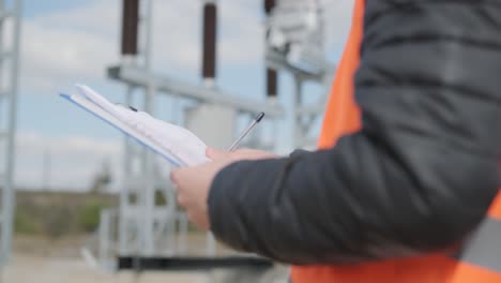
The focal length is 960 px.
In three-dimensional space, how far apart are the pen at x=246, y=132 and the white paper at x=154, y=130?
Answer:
About 0.6 feet.
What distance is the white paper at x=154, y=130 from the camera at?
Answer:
I'd estimate 5.1 feet.
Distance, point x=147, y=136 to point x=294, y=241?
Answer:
That's roughly 1.1 feet.
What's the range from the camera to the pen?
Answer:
That's 5.4 feet.
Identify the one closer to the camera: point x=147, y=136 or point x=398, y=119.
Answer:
Point x=398, y=119, it seems.
